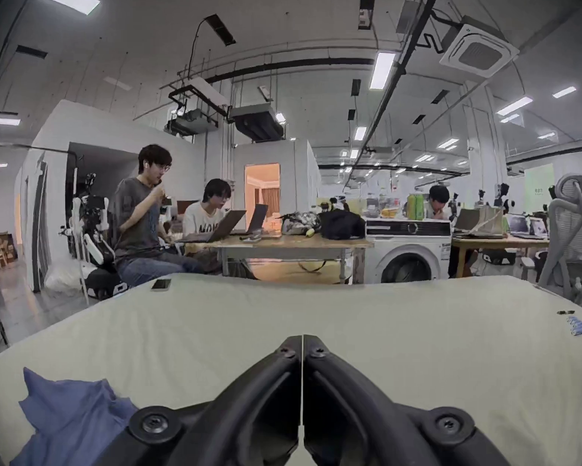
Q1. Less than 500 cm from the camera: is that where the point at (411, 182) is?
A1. no

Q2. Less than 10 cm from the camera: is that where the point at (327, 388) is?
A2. yes

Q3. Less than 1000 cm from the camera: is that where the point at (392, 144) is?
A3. yes

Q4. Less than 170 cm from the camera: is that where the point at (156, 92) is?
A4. no

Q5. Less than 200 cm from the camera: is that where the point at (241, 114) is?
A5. no

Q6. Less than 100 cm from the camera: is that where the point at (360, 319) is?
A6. yes

